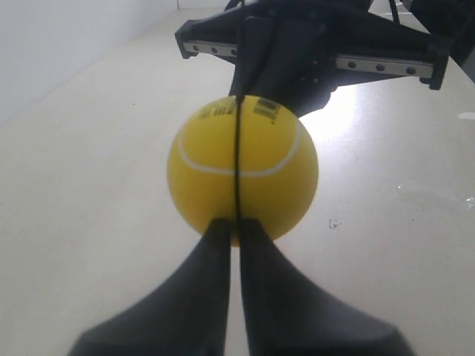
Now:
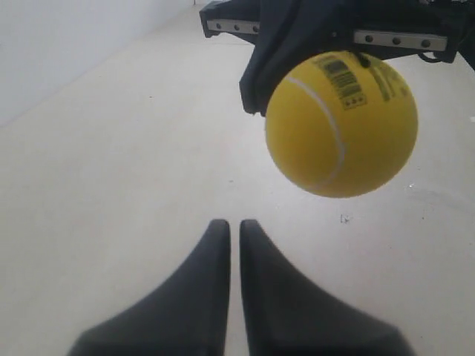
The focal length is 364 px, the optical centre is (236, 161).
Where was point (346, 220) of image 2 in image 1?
[334, 225]
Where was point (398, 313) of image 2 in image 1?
[391, 321]
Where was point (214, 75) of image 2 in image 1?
[199, 80]
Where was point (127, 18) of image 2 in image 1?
[108, 25]
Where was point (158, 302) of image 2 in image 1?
on the gripper
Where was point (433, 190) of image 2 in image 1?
[422, 191]
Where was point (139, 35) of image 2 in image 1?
[122, 41]
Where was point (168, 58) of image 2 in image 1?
[151, 64]
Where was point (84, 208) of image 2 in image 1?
[63, 223]
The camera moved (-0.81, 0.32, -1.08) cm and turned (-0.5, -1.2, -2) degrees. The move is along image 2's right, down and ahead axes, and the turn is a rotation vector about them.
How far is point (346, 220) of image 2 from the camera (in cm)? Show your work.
Same point in image 1: (334, 225)
Lens distortion: small
With the camera's turn undone = (334, 225) rotated by (0.5, 1.2, 2) degrees = (340, 226)
Shift in x = 340 - 346 = -6 px, too small to triangulate
Depth ≈ 33.9 cm
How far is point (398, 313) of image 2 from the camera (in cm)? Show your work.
Same point in image 1: (391, 321)
Lens distortion: small
With the camera's turn undone = (391, 321) rotated by (0.5, 1.2, 2) degrees = (394, 324)
Shift in y = 324 - 313 = 11 px
Pixels from centre = 324 - 161 = 163 px
Depth = (focal length * move down - pixels from centre * move ahead) / shift = (364 * 0.32 - 163 * (-1.08)) / 11 = (116.48 - (-176.04)) / 11 = 292.52 / 11 = 26.6 cm
